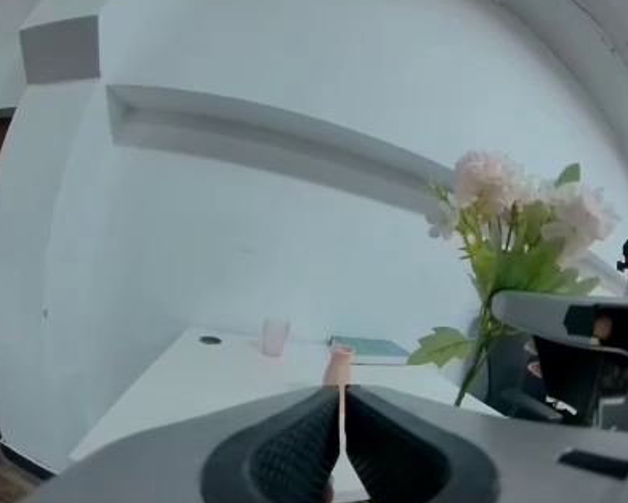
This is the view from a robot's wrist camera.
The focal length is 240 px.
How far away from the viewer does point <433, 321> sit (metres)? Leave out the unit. 0.956
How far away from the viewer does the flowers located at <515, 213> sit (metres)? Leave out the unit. 0.148
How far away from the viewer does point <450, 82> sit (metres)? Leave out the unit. 0.827
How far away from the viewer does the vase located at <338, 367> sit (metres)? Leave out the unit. 0.428
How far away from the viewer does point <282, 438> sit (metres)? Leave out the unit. 0.062
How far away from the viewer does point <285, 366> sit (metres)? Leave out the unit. 0.619
